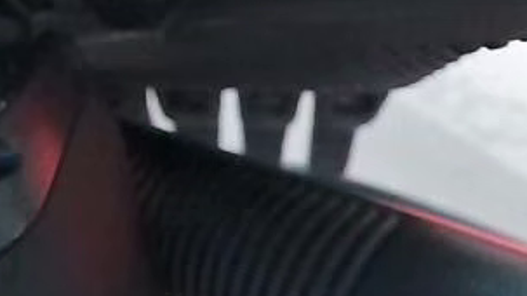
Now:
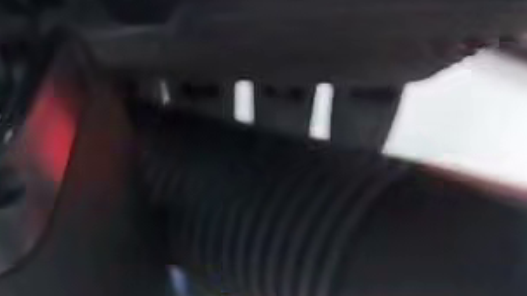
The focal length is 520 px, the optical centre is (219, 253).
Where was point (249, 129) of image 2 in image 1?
[241, 161]
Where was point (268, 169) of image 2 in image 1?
[267, 221]
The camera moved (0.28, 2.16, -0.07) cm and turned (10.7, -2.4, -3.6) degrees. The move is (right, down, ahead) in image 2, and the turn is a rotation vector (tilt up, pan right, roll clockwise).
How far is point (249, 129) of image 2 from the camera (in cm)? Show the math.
In image 1: (241, 161)
Lens distortion: small
With the camera's turn undone = (241, 161) rotated by (-10.7, 2.4, 3.6) degrees = (265, 261)
Disparity in y = 261 - 129 = 132 px
Pixels from centre = 261 - 253 = 8 px
Depth = (focal length * move down - pixels from centre * move ahead) / disparity = (520 * 2.16 - 8 * (-0.07)) / 132 = (1123.2 - (-0.56)) / 132 = 1123.76 / 132 = 8.5 cm
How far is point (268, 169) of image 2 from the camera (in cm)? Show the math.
In image 1: (267, 221)
Lens distortion: small
With the camera's turn undone = (267, 221) rotated by (-10.7, 2.4, 3.6) degrees = (288, 322)
Disparity in y = 322 - 169 = 153 px
Pixels from centre = 322 - 253 = 69 px
Depth = (focal length * move down - pixels from centre * move ahead) / disparity = (520 * 2.16 - 69 * (-0.07)) / 153 = (1123.2 - (-4.83)) / 153 = 1128.03 / 153 = 7.4 cm
